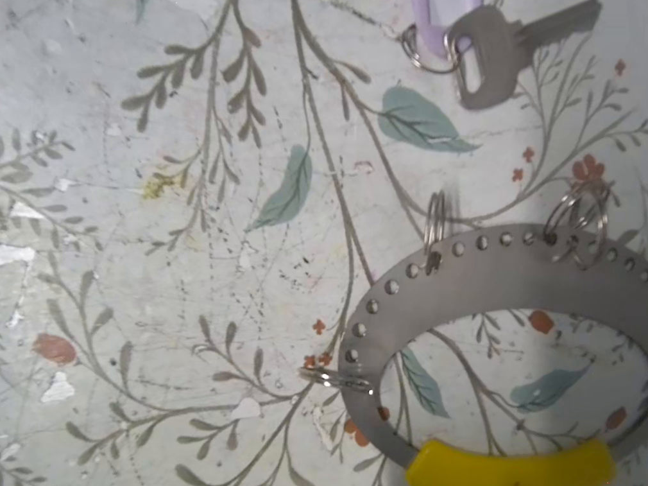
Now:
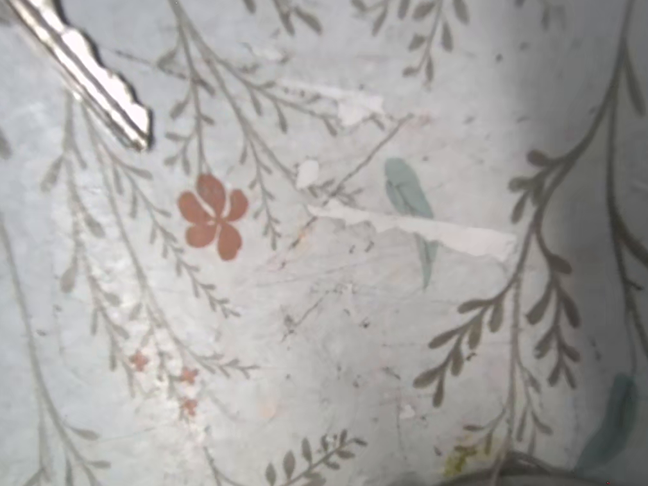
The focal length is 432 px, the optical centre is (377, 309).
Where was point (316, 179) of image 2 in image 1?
out of view
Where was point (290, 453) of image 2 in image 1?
[0, 139]
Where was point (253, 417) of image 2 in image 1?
out of view
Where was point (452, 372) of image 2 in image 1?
[156, 104]
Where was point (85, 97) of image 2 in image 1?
out of view
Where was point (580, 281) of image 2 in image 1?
[267, 56]
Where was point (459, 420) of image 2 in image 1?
[159, 150]
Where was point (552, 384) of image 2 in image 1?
[241, 138]
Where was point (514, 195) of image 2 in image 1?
out of view
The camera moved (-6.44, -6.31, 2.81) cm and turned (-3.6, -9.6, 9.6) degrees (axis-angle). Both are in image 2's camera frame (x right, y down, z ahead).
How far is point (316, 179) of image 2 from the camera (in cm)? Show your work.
In image 1: out of view, so can't triangulate
Estimated depth ≈ 8.3 cm
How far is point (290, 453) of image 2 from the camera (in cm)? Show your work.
In image 1: (0, 139)
Lens distortion: small, but non-square pixels can throw off triangulation
Estimated depth ≈ 9.6 cm
